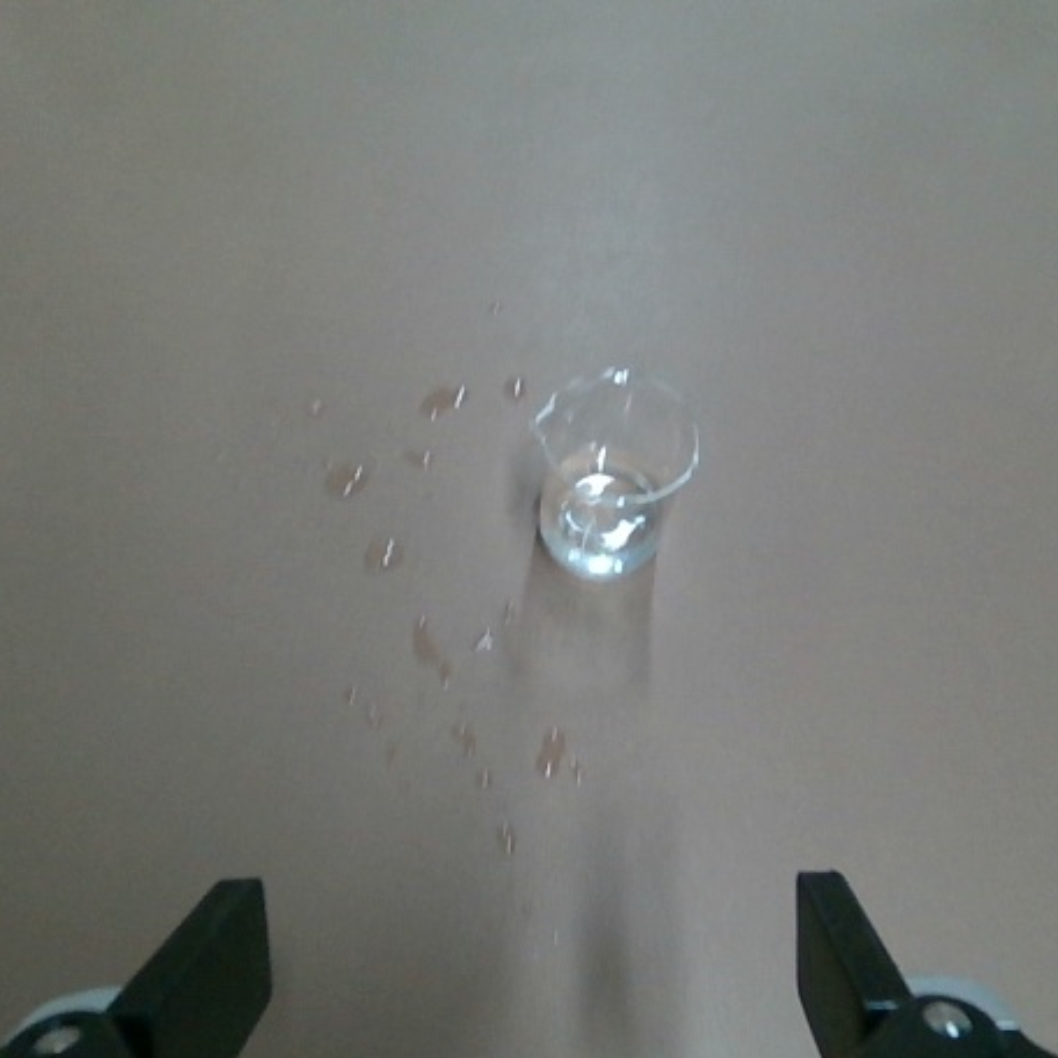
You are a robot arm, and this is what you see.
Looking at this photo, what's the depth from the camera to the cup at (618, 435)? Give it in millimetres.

approximately 352 millimetres

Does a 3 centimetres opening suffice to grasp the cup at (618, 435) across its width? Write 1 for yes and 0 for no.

0

